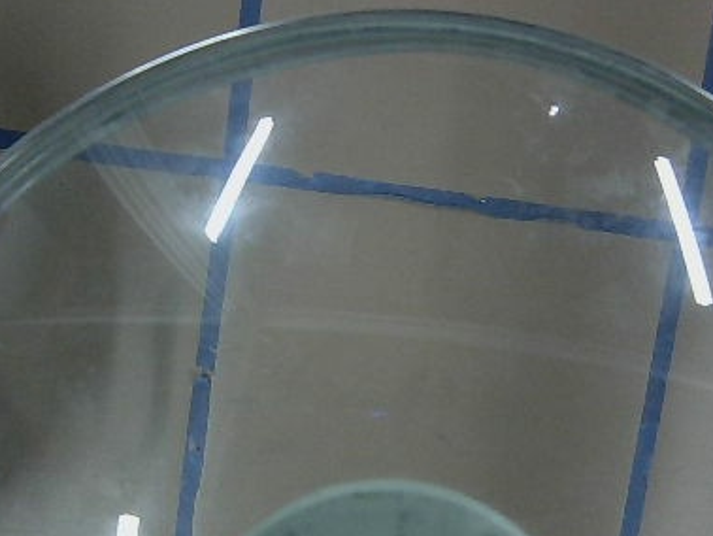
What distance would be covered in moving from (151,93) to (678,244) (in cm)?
34.1

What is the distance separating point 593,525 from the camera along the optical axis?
18.55 inches

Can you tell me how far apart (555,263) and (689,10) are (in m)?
0.143

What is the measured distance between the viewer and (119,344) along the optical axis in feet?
1.411

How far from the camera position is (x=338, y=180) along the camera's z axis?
45.0 centimetres

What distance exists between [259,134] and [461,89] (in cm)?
10.5

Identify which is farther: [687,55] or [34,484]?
[687,55]

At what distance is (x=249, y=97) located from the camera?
1.432ft

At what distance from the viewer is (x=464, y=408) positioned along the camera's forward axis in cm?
46.2

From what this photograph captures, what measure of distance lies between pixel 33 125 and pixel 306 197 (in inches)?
5.62

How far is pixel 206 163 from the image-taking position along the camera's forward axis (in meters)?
0.433

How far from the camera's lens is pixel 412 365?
18.08 inches

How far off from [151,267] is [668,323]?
269 mm

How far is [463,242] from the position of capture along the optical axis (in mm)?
455

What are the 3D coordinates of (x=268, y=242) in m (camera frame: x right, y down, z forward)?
(-0.045, -0.013, 0.446)

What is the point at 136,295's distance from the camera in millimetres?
425

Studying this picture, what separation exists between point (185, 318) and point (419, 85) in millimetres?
167

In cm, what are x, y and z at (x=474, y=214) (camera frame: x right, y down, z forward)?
(6.1, -2.8, 45.4)

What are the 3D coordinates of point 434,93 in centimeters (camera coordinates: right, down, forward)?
(3.9, -8.8, 44.8)

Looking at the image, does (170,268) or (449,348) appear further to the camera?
(449,348)

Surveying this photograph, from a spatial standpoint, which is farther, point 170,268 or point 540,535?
point 540,535
